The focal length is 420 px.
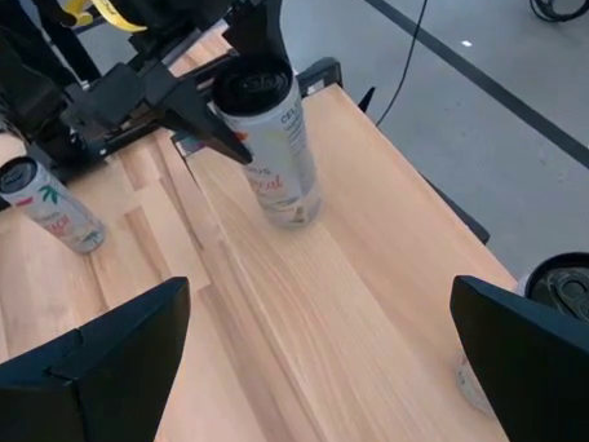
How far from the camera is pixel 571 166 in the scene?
1505 mm

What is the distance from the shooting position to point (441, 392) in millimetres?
313

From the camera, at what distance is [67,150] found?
64.9 centimetres

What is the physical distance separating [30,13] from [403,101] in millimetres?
1356

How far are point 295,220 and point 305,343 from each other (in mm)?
104

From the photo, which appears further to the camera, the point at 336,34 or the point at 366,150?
the point at 336,34

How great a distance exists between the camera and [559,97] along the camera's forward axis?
1675 millimetres

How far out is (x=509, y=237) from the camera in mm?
1394

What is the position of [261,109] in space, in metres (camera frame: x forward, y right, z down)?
(0.262, -0.021, -0.070)

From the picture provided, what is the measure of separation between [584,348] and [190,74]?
762 mm

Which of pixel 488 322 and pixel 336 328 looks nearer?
pixel 488 322

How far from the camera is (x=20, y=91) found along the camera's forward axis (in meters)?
0.536

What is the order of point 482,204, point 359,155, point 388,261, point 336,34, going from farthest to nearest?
point 336,34 → point 482,204 → point 359,155 → point 388,261

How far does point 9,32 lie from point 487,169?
148.4 cm

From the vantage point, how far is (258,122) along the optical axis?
261 mm

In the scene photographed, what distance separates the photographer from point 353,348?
1.110ft

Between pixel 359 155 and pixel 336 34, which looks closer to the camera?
pixel 359 155

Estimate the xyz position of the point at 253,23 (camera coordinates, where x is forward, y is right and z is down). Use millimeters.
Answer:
(280, -27, -132)

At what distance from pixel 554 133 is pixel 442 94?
446 millimetres

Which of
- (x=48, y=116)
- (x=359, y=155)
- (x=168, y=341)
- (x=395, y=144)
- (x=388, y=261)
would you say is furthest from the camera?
(x=395, y=144)

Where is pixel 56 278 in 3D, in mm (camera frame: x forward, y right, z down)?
(582, -335, 81)

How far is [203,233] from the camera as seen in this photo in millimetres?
588

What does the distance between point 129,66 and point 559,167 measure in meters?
1.649
